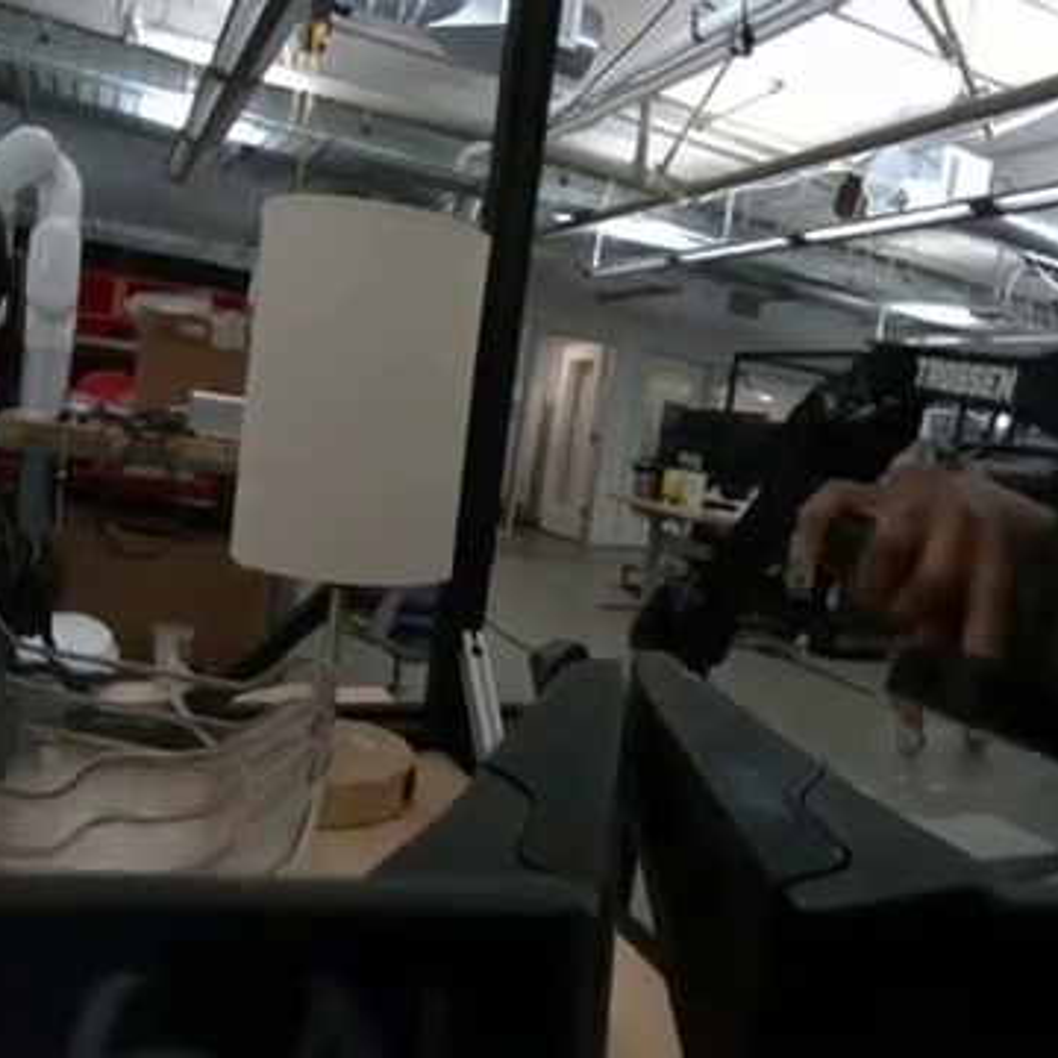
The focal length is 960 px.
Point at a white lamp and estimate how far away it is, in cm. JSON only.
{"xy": [374, 265], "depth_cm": 59.8}
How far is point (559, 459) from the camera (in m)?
5.66
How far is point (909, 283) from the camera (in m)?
5.56
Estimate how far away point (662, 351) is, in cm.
568.9
